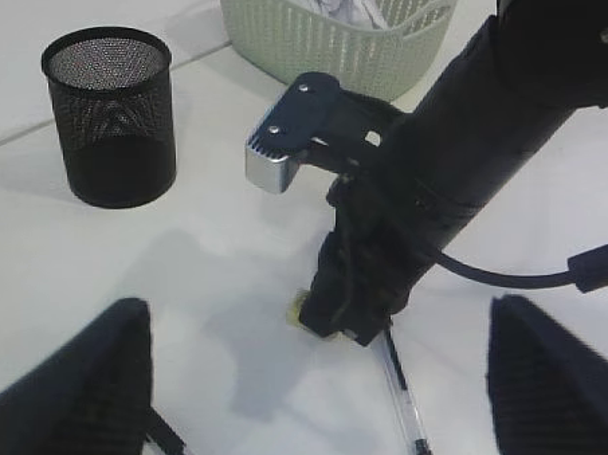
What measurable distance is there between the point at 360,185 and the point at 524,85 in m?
0.098

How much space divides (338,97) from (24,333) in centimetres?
23.5

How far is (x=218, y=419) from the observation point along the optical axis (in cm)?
37.3

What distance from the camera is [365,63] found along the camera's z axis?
0.539 meters

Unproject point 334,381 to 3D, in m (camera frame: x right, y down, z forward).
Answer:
(0.018, 0.089, 0.395)

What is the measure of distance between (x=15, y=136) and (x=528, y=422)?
1.683 feet

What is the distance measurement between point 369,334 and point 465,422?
7.1 cm

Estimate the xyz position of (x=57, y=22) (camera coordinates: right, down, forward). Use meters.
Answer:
(-0.251, -0.208, 0.659)

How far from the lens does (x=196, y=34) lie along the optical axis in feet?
2.190

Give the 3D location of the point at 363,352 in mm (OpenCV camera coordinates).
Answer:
(36, 75, 410)

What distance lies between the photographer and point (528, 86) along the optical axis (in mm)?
259

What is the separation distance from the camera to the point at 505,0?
9.92 inches

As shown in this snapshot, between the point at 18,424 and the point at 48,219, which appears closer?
the point at 18,424

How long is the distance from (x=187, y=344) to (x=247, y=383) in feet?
0.148

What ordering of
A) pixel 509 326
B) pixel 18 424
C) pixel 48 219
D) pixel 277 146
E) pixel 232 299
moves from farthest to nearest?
pixel 48 219 > pixel 232 299 > pixel 277 146 > pixel 509 326 > pixel 18 424

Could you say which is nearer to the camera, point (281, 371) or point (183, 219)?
point (281, 371)

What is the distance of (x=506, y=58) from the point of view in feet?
0.846

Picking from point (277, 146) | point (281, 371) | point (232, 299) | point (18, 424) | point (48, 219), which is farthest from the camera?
point (48, 219)

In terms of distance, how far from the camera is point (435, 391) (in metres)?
0.395

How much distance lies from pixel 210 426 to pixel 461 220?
0.573ft

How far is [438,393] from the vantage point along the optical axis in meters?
0.394

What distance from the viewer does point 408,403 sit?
388mm

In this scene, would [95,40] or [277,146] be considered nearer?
[277,146]
